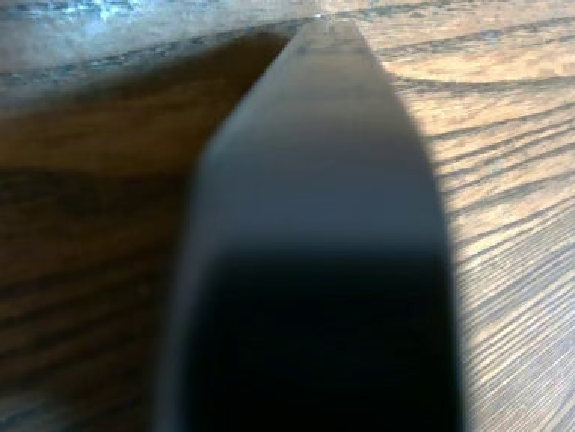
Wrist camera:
Q: Compare the depth of the spot at <86, 262> and the spot at <492, 47>; which is closer to the camera?
A: the spot at <86, 262>
Q: The spot at <492, 47> to the spot at <436, 127>, how far?
A: 2.5 cm
Q: How far is the spot at <115, 231> from me, looking through this camera?
A: 7.3 cm
Q: Say the depth of the spot at <536, 148>.
A: 13.5 cm
Q: How much distance separates the camera from the spot at <94, 35>?
A: 6.3 cm
Q: At what distance from the camera does the spot at <436, 127> appear?
A: 10.6 cm
Q: Tell me how far into the scene the spot at <207, 80> sits, measured from the camera.
A: 7.3 cm
Q: Tell me how far it is between the spot at <86, 262> and the spot at <115, 231>.
A: 0.6 cm
